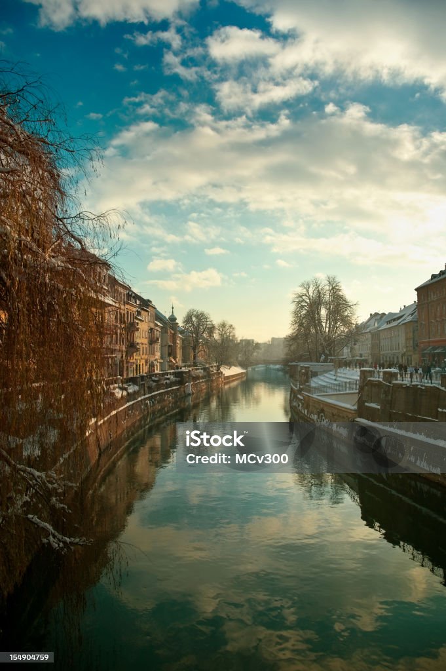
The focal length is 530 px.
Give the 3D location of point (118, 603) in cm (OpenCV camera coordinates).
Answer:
(-184, 470, 929)

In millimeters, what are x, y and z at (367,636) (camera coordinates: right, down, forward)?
(2290, 4762, 8375)

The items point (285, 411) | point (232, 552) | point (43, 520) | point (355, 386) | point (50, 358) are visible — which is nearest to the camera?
point (50, 358)

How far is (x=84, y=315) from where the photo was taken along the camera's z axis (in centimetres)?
752

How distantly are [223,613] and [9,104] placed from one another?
8346mm

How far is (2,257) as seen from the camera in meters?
6.00

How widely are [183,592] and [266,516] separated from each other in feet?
16.1

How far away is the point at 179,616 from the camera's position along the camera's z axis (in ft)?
29.2

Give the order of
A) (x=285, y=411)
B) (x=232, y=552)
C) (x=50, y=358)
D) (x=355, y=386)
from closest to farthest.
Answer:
(x=50, y=358)
(x=232, y=552)
(x=355, y=386)
(x=285, y=411)

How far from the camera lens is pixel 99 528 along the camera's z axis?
13.3m

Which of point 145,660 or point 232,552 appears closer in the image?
point 145,660

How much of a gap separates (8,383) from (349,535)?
32.6 feet

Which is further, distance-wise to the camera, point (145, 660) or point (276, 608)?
point (276, 608)

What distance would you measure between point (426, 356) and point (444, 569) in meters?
44.4

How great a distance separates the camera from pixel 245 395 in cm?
6259

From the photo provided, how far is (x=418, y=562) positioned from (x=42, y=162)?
35.7 feet

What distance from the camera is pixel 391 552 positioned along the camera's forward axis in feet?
39.9

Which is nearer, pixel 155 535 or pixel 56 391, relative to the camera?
pixel 56 391

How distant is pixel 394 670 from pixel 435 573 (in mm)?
4130

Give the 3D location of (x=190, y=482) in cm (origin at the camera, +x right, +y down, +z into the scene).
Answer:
(-113, 506, 1820)

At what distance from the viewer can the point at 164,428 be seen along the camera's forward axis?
111 ft

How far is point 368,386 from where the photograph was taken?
2505 cm

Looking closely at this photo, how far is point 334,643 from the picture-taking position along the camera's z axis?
8148 millimetres
